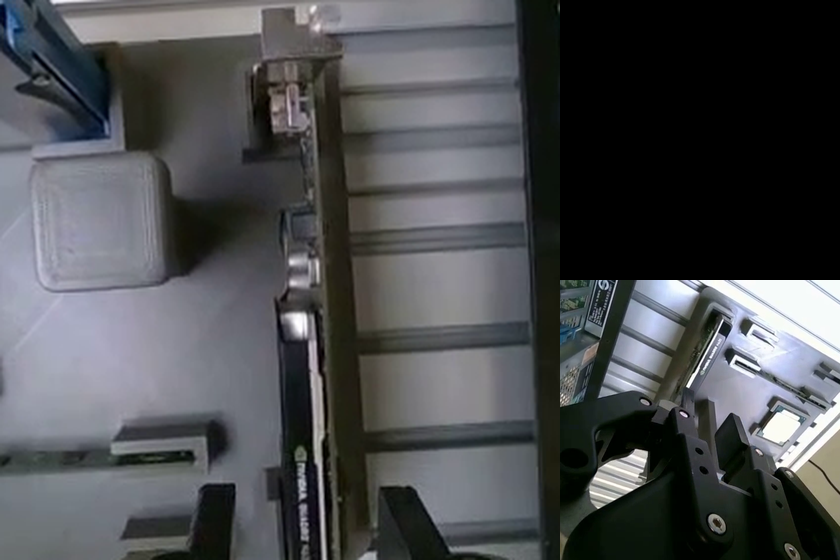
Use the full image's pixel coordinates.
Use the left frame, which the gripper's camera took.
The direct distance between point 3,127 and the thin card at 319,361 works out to 131 mm.
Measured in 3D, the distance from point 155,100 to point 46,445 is 141 mm.
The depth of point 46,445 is 303 mm.
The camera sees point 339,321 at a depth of 295 mm.
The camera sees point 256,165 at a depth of 301 mm.
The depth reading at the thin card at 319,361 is 229 mm.
